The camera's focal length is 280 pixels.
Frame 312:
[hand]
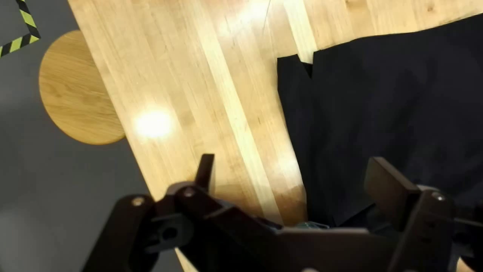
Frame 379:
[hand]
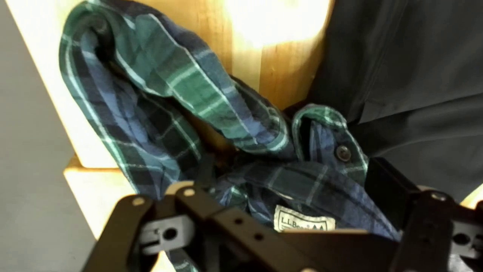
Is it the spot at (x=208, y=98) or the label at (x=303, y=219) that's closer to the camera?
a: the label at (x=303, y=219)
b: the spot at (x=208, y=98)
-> b
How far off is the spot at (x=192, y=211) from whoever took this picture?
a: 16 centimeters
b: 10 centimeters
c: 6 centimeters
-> b
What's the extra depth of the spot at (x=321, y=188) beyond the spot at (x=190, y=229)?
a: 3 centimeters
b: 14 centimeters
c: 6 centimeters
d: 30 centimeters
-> c
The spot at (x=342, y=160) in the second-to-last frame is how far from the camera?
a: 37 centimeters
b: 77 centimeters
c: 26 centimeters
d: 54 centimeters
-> a
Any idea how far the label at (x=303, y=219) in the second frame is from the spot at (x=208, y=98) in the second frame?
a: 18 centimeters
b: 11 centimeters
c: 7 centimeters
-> b
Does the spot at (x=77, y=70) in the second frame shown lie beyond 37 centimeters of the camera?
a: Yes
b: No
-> b
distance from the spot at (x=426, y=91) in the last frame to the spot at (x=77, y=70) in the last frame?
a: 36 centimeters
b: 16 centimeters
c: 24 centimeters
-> c
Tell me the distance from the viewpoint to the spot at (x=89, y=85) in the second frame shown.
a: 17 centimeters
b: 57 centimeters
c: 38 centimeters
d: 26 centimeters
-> a
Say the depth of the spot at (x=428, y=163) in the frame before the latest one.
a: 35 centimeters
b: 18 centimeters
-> a
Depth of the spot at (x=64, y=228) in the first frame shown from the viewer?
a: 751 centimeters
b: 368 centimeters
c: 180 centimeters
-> c
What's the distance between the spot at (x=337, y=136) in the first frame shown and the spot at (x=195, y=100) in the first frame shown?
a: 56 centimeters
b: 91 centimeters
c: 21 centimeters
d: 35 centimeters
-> c
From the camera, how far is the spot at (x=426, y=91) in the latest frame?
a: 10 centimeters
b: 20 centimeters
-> b
